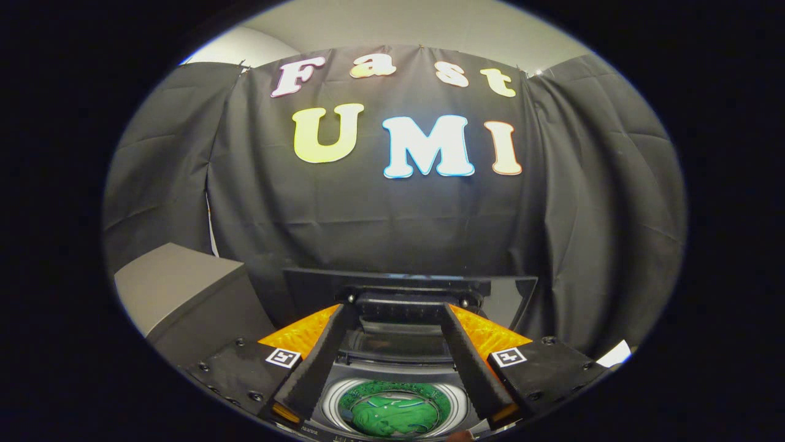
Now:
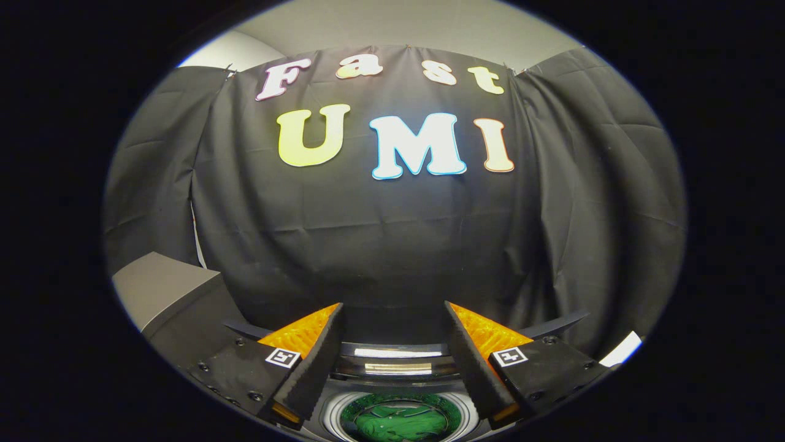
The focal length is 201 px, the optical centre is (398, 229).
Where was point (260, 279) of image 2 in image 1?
[272, 269]
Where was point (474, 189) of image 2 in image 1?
[481, 190]
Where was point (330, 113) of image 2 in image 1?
[345, 112]
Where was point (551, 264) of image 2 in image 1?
[551, 267]
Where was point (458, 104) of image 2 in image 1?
[469, 106]
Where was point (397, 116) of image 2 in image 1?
[409, 117]
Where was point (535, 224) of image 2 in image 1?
[538, 227]
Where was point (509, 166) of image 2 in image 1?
[517, 169]
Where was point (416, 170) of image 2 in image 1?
[425, 171]
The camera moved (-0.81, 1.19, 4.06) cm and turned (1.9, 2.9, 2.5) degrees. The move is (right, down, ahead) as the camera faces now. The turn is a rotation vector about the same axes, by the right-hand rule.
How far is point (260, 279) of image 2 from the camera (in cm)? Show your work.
Same point in image 1: (272, 269)
Lens distortion: too large to triangulate
Depth ≈ 76.6 cm
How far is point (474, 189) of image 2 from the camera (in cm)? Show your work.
Same point in image 1: (481, 190)
Lens distortion: too large to triangulate
Depth ≈ 76.2 cm
